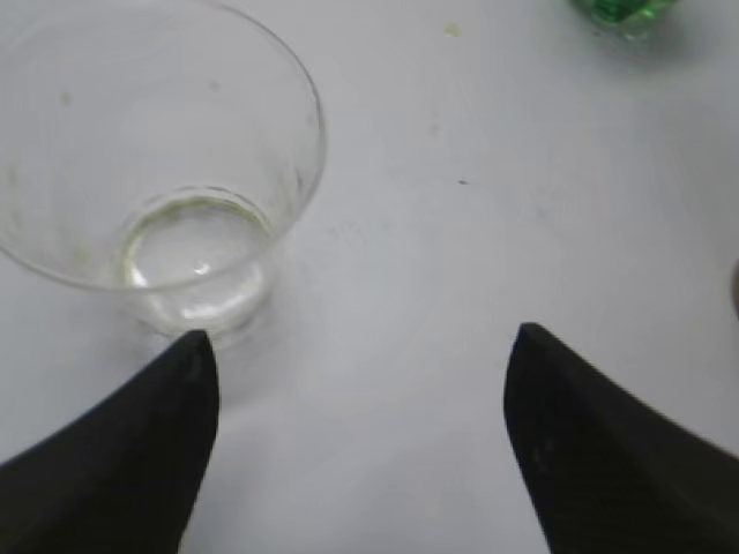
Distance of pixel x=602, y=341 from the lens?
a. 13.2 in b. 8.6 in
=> b
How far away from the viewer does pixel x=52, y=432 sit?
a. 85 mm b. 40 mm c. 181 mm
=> c
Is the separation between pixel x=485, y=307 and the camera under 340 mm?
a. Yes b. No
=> a
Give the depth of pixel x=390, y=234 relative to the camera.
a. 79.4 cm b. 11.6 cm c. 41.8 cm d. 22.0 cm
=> d
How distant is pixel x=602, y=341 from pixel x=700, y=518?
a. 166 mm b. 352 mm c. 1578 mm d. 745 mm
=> a
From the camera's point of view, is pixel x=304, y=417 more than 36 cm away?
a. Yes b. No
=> b
